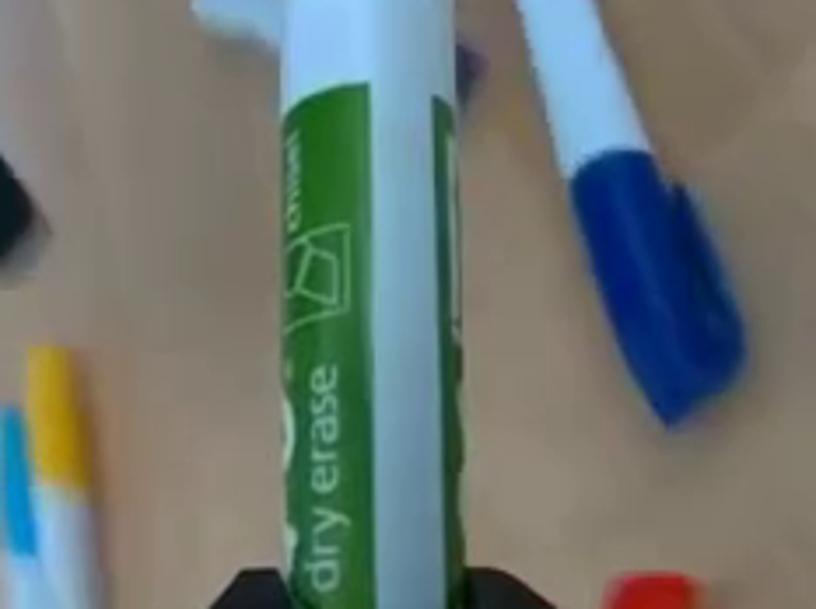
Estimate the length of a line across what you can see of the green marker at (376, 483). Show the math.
Real span ≈ 1.5 cm
Endpoints: (285, 483), (460, 483)
Span in the image = 460 - 285 = 175 px
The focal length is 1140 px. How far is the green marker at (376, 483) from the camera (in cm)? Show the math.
Distance = focal length × real span / span in the image = 1140 × 1.5 / 175 = 9.8 cm
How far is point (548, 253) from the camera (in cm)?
17.2
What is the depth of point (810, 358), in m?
0.139
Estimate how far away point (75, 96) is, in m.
0.297
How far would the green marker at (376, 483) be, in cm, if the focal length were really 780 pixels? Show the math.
Distance = focal length × real span / span in the image = 780 × 1.5 / 175 = 6.7 cm
